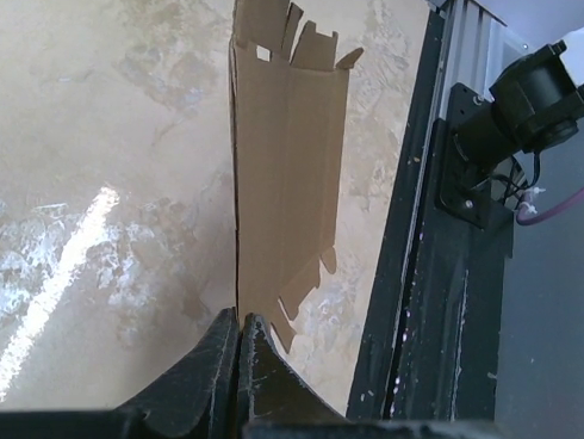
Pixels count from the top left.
Find the distance between pixel (141,298) and pixel (323,375). (in centimeters)
16.1 cm
Range to pixel (23,125) in centimeters?
34.7 cm
Please report the distance between the lens and pixel (323,375). (in centimeters)
38.1 cm
Depth of pixel (554,438) from the viewer in centimeters?
46.3 cm
Checking: how far is pixel (412,283) from my camera right now in centimeters?
46.0 cm
What's the distance to pixel (312,72) from the camera position in centimeters?
25.3 cm
Of pixel (141,298) and pixel (453,130), which one is farther from the camera?
Pixel (453,130)
